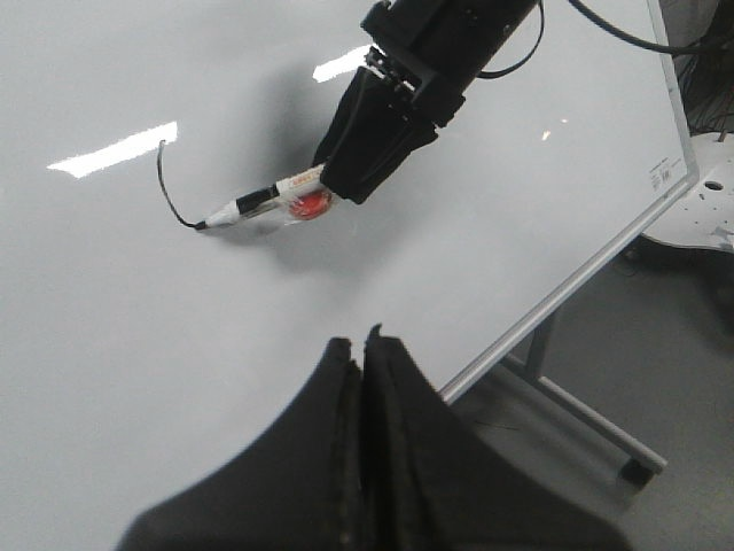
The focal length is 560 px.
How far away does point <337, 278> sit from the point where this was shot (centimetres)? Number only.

42.3

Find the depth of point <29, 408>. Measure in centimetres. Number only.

30.8

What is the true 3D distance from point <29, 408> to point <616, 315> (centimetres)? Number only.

153.5

